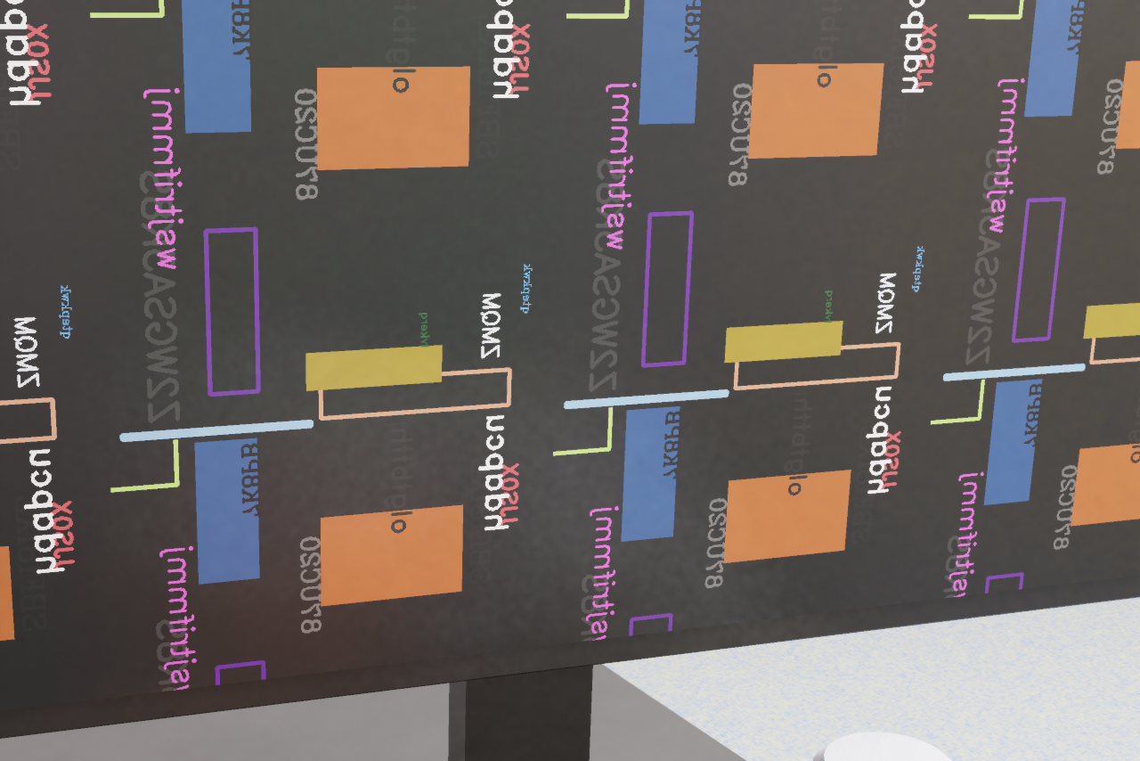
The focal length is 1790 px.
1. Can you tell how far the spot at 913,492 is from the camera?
around 76.2 centimeters
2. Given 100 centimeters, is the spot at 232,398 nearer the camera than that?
yes
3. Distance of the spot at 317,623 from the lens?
around 68.8 centimeters
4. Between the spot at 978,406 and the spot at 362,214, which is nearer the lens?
the spot at 362,214
